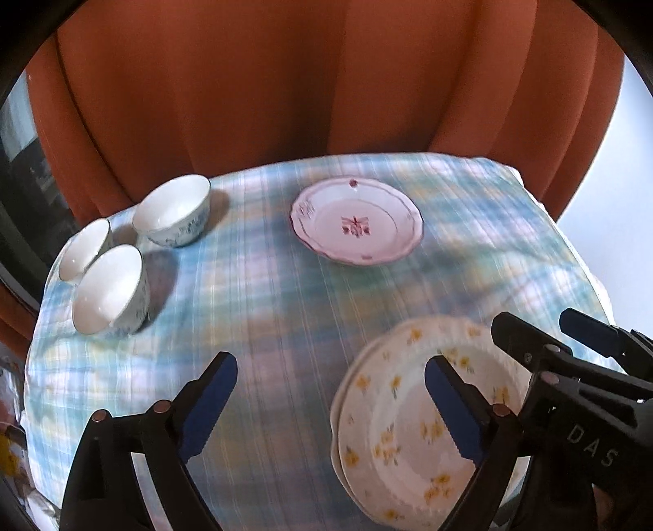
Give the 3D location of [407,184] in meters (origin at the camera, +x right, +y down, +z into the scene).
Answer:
(0.137, -0.176, 0.399)

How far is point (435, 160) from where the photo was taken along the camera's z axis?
439mm

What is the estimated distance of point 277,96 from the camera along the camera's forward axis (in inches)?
12.84

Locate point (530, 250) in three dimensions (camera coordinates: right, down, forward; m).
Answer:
(0.332, -0.058, 0.314)

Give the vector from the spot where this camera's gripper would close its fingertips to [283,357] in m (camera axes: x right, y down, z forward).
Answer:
(-0.046, 0.039, 0.117)

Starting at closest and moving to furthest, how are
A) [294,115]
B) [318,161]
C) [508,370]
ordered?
[508,370] → [294,115] → [318,161]

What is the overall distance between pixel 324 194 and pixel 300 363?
0.239m

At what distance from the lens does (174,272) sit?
30.8 centimetres

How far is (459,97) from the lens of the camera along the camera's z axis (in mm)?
346

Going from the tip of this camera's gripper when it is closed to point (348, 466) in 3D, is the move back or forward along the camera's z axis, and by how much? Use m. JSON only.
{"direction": "forward", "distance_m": 0.025}

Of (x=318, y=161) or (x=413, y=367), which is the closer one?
(x=413, y=367)

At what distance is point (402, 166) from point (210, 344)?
17.20 inches

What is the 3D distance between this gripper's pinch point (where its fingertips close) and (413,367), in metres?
0.116

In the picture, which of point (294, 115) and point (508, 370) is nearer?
point (508, 370)

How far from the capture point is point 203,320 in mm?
270

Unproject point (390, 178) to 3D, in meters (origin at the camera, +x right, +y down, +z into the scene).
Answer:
(0.108, -0.188, 0.407)

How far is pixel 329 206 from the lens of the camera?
0.356 m

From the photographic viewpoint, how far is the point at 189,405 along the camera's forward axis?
0.071 meters

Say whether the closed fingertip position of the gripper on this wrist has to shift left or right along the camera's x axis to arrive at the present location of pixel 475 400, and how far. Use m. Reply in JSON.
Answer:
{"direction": "right", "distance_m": 0.053}

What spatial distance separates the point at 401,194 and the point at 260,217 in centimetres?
21.1

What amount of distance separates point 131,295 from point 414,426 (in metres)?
0.312

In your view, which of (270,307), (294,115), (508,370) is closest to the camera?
(508,370)

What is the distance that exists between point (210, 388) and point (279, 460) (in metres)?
0.163

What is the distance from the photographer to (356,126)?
39.9cm

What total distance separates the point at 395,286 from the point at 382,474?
20.3cm

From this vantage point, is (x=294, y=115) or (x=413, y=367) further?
(x=294, y=115)

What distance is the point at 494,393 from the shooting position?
0.195 meters
